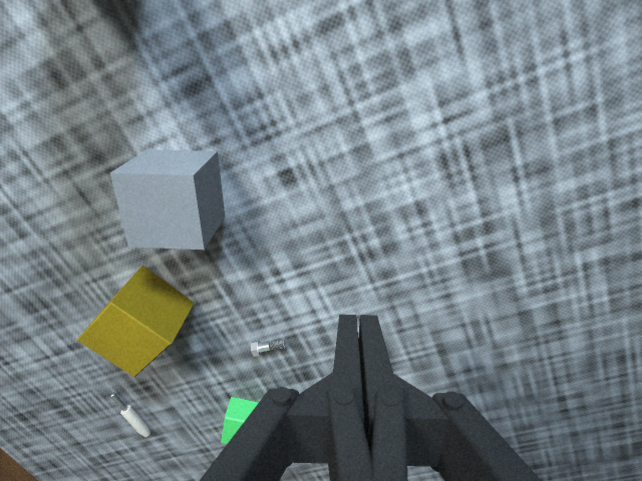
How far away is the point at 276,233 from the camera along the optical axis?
24.2 centimetres

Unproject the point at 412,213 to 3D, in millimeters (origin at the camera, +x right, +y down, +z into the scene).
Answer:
(52, -15, 230)

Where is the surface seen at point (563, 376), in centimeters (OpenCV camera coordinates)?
(16.5, 9.3, 28.0)

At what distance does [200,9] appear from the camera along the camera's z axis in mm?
189

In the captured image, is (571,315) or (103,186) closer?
(103,186)

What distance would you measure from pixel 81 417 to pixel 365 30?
35.5 cm

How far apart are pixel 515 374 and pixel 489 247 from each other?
0.347 ft

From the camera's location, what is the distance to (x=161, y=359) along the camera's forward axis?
0.297 metres

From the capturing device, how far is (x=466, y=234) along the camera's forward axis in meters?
0.234

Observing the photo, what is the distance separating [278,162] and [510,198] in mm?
127

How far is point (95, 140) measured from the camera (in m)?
0.222

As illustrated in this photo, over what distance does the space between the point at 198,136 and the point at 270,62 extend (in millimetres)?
55

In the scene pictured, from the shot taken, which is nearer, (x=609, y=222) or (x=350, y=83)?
(x=350, y=83)

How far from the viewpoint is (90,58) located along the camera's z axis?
202mm

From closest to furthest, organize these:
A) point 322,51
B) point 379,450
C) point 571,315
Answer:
point 379,450
point 322,51
point 571,315

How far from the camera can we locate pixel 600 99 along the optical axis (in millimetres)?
196

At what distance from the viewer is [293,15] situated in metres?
0.187
